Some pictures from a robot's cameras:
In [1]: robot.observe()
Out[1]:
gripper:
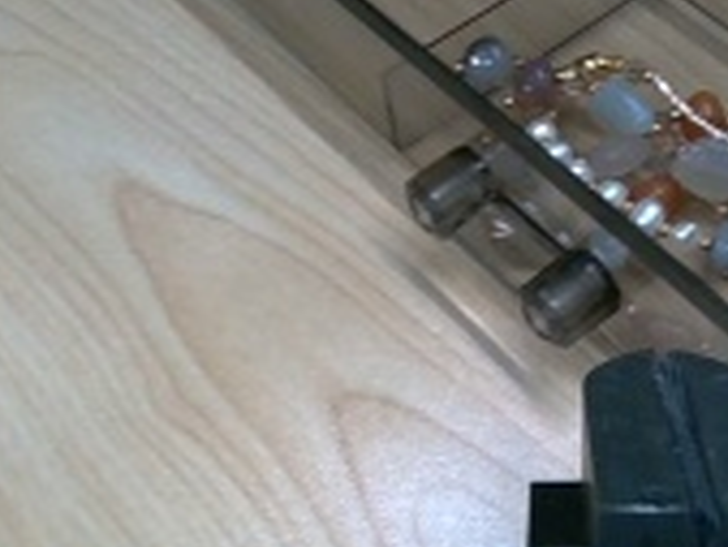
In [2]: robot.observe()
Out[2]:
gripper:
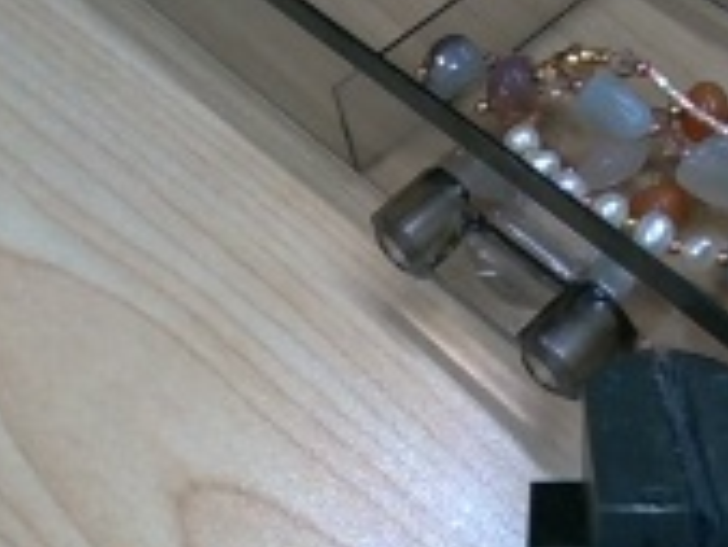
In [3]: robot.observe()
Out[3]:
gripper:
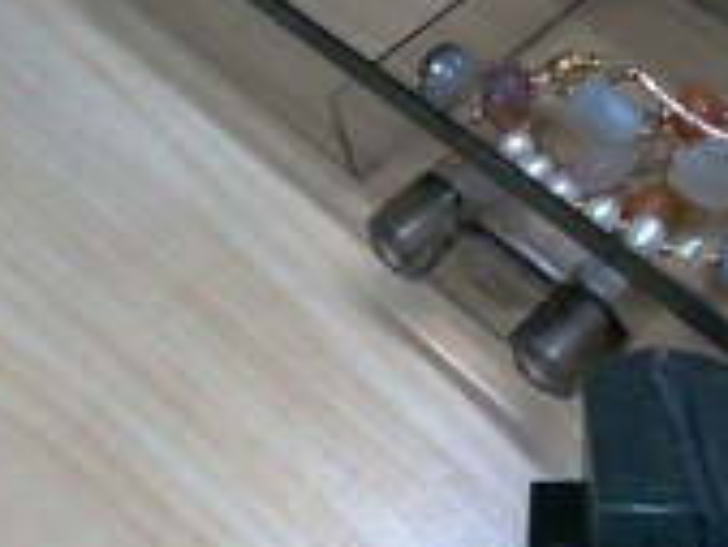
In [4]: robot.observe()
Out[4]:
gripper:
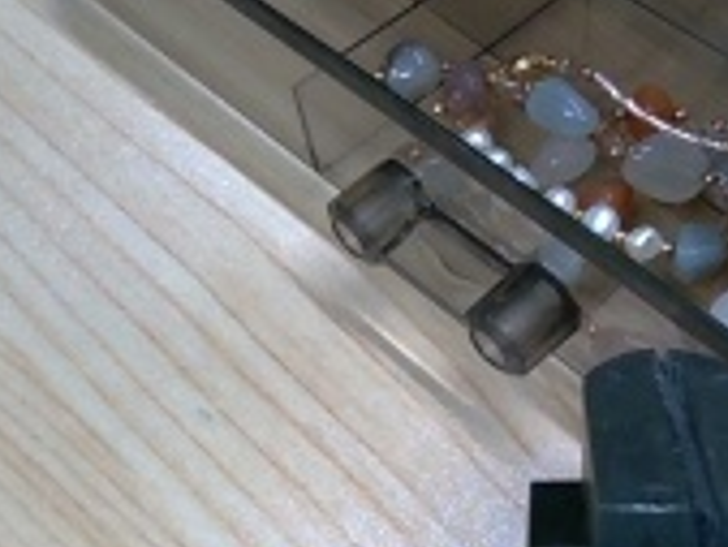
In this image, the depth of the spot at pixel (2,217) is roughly 162 millimeters.
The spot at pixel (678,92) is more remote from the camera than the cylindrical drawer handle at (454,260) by 31 millimeters.
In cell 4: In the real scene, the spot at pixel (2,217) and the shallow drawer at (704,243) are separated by 108 millimeters, point to point.
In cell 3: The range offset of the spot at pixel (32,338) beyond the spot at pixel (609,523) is 70 millimeters.
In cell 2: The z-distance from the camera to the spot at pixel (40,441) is 128 millimeters.
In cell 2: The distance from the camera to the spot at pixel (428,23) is 162 millimeters.
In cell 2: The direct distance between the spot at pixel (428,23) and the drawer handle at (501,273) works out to 62 millimeters.
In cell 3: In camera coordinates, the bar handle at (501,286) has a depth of 124 millimeters.
